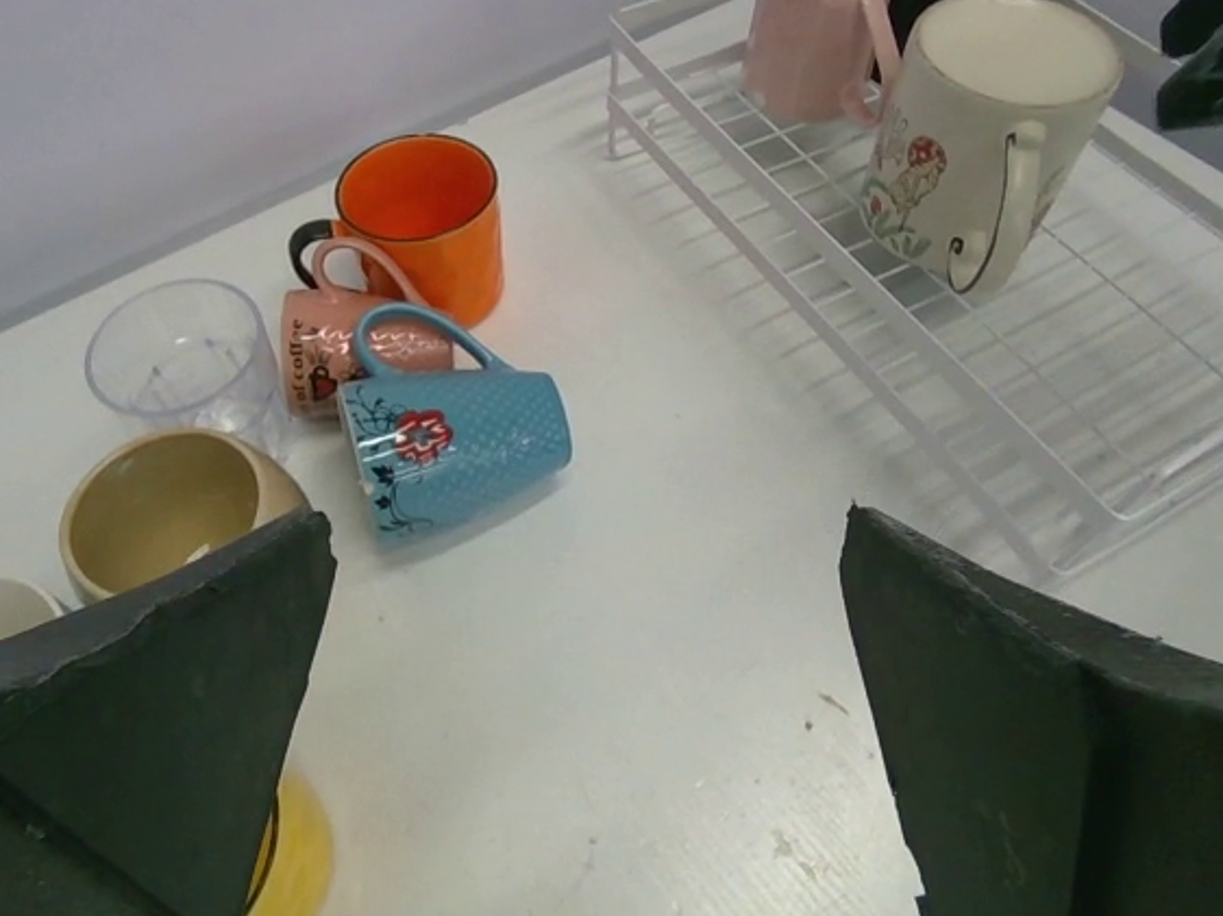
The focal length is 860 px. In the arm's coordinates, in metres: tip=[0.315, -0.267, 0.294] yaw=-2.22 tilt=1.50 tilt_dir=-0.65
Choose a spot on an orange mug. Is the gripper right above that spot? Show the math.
Orange mug: pixel (421, 194)
Spot straight below the gripper: (585, 828)
Offset right in the image ≈ -0.104 m
Offset up in the image ≈ 0.337 m
Image right, in the arm's axes = (cos(yaw), sin(yaw)) = (cos(-2.22), sin(-2.22)) = (-0.605, -0.797)
Image up, in the arm's axes = (-sin(yaw), cos(yaw)) = (0.797, -0.605)
Move = offset right × image right + offset up × image up = -0.104 × (-0.605, -0.797) + 0.337 × (0.797, -0.605) = (0.332, -0.121) m
Goal = tip + move = (0.315, -0.267) + (0.332, -0.121) = (0.647, -0.388) m
Length of the move = √(0.332² + (-0.121)²) = 0.353 m
Lined up (within 0.02 m)? 0.353 ≥ 0.02, so no
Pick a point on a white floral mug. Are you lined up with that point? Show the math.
White floral mug: pixel (1010, 77)
Spot straight below the gripper: (585, 828)
Offset right in the image ≈ 0.201 m
Offset up in the image ≈ 0.304 m
Image right, in the arm's axes = (cos(yaw), sin(yaw)) = (cos(-2.22), sin(-2.22)) = (-0.605, -0.797)
Image up, in the arm's axes = (-sin(yaw), cos(yaw)) = (0.797, -0.605)
Move = offset right × image right + offset up × image up = 0.201 × (-0.605, -0.797) + 0.304 × (0.797, -0.605) = (0.121, -0.344) m
Goal = tip + move = (0.315, -0.267) + (0.121, -0.344) = (0.436, -0.611) m
Length of the move = √(0.121² + (-0.344)²) = 0.365 m
Lined up (within 0.02 m)? 0.365 ≥ 0.02, so no
